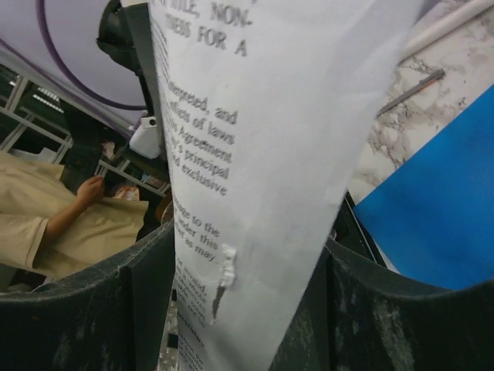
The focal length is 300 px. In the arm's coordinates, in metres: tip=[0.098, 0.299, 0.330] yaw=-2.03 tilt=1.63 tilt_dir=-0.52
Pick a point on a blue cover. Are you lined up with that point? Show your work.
Blue cover: at (429, 216)
Where the gripper would land, going straight down: (470, 358)
Error right in the picture ~ 0.032 m, after correcting for the viewing angle (in raw pixels, the point is left of the landing spot)
Error up in the picture ~ 0.165 m
Picture right, in the arm's axes = (cos(yaw), sin(yaw)) = (cos(-2.03), sin(-2.03)) = (-0.443, -0.896)
Picture up, in the arm's axes = (-sin(yaw), cos(yaw)) = (0.896, -0.443)
Move = error right * picture right + error up * picture up = 0.032 * (-0.443, -0.896) + 0.165 * (0.896, -0.443) = (0.134, -0.102) m
Target = tip + move = (0.098, 0.299) + (0.134, -0.102) = (0.232, 0.197) m
Distance to move = sqrt(0.134**2 + (-0.102)**2) = 0.168 m
Lined up (within 0.02 m)? 0.168 >= 0.02, so no
